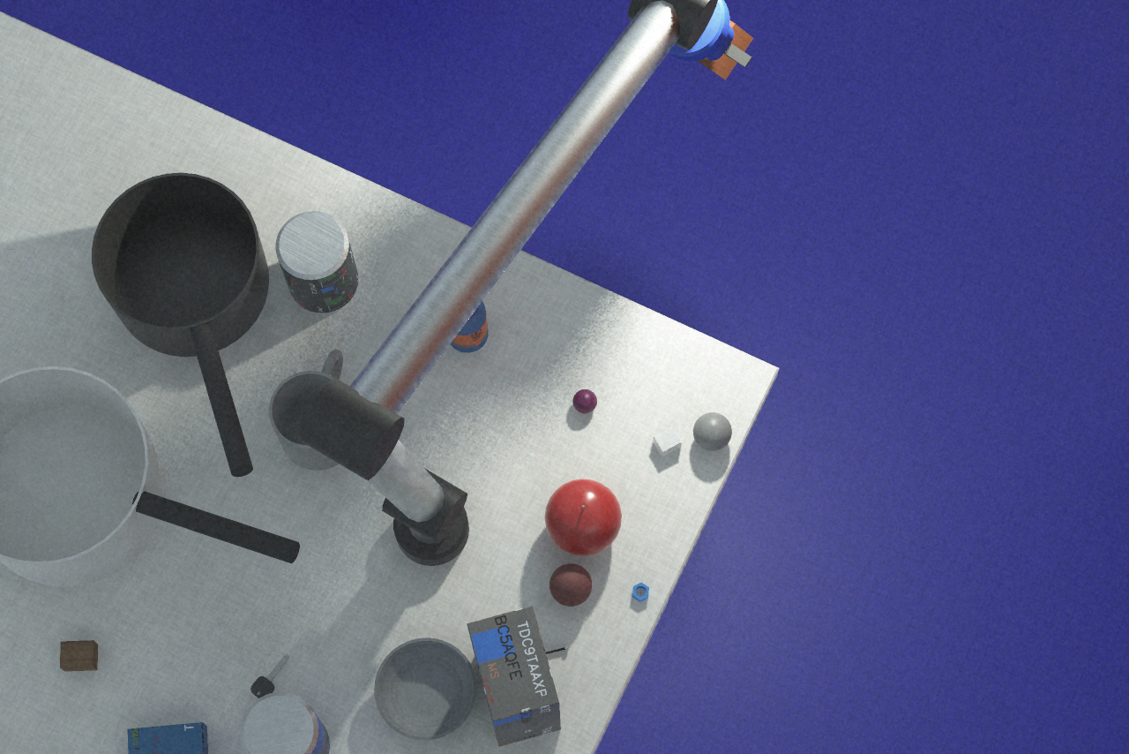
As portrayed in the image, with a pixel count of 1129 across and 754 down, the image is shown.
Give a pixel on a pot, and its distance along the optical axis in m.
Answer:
(88, 483), 2.287 m

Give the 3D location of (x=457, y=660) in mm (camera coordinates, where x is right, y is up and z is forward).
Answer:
(-106, -281, 2215)

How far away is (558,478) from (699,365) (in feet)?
0.625

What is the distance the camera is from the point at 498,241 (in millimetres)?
1839

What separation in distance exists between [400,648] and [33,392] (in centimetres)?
45.4

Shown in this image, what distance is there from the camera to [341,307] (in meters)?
2.347

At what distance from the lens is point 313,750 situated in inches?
82.85

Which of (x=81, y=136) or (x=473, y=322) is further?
(x=81, y=136)

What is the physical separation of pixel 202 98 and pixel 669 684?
3.639 ft

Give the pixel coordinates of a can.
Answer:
(317, 261)

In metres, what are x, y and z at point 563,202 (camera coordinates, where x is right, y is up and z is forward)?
(-0.002, 0.254, 3.270)

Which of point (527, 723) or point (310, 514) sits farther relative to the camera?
point (310, 514)

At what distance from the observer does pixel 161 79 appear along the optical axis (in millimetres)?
3334

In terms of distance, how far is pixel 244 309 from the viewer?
2.287 metres

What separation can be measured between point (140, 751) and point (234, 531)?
0.796 feet

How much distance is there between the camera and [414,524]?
214.4 centimetres

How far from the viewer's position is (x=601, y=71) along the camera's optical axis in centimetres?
194.8

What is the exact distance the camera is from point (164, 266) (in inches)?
92.84

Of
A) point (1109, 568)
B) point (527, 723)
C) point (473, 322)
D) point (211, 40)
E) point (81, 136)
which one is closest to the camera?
point (527, 723)
